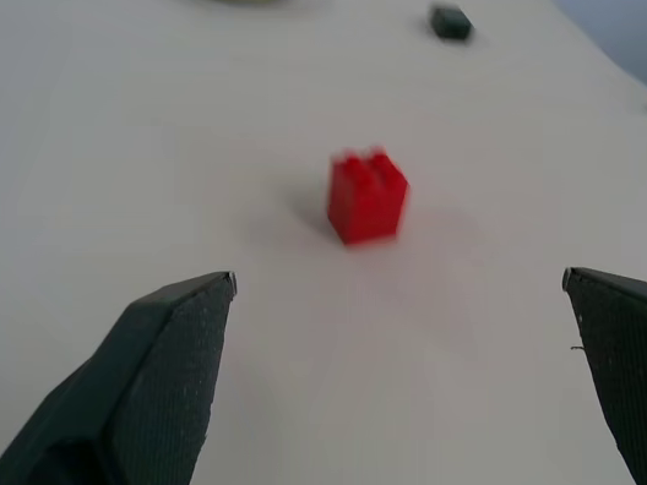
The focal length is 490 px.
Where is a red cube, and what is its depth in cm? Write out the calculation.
Pixel: (368, 190)
Edges: (368, 154), (368, 239)
Span in pixels = 239 - 154 = 85 px
Real span ≈ 4.3 cm
Distance from the camera = focal length * real span / span in pixels = 490 * 4.3 / 85 = 24.8 cm
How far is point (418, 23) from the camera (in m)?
0.526
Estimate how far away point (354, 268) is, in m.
0.249
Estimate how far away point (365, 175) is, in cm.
23.1
